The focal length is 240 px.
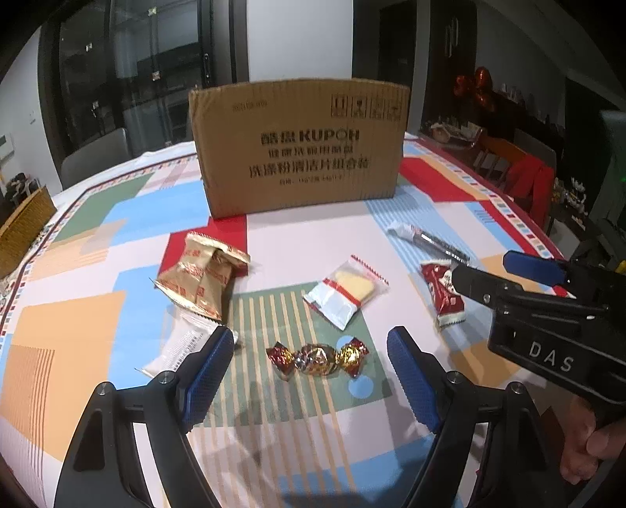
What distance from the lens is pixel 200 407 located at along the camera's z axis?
0.069 m

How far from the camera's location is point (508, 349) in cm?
6.7

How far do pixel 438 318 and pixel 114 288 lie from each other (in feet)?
1.013

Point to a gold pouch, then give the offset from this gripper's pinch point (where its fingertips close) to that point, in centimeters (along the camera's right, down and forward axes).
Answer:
(202,278), offset (-7.8, -2.6, 3.2)

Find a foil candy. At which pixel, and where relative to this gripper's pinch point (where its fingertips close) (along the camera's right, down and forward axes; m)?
[318, 358], offset (0.005, 0.021, 0.008)

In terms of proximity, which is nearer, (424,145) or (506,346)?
(506,346)

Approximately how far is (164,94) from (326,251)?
12.254 feet

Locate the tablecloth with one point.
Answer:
(71,332)

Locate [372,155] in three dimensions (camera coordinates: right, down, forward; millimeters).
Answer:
(71, -125, 246)

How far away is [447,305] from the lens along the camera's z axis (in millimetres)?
166

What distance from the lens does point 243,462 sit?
104mm

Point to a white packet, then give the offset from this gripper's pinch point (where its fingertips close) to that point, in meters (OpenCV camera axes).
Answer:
[178, 348], offset (-0.083, 0.017, -0.001)

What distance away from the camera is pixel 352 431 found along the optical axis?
0.392 ft

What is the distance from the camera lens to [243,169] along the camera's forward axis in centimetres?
22.7

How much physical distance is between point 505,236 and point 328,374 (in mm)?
308

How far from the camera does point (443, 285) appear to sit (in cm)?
17.5

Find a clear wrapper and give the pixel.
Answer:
[346, 291]

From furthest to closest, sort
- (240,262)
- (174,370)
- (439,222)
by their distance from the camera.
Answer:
1. (439,222)
2. (240,262)
3. (174,370)

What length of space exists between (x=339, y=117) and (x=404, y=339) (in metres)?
0.213

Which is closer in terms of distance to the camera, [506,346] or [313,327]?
[506,346]

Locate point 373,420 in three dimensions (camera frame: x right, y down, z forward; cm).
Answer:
(3.9, 9.6, 12.4)

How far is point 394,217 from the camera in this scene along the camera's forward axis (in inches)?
10.82
